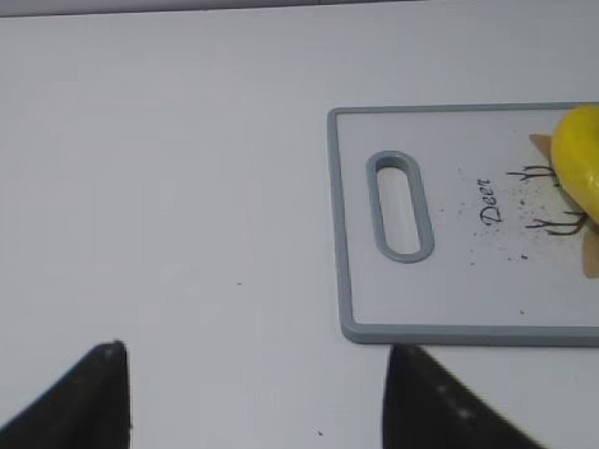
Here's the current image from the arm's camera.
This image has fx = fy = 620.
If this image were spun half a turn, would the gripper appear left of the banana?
No
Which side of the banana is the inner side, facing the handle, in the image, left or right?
Left
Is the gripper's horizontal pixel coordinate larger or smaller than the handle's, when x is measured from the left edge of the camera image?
Smaller
